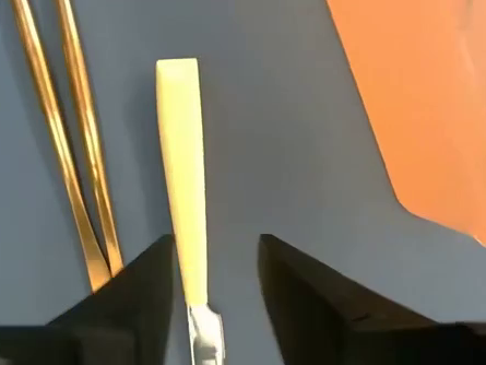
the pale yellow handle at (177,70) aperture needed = 1.7 centimeters
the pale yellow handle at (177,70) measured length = 10.8 centimeters
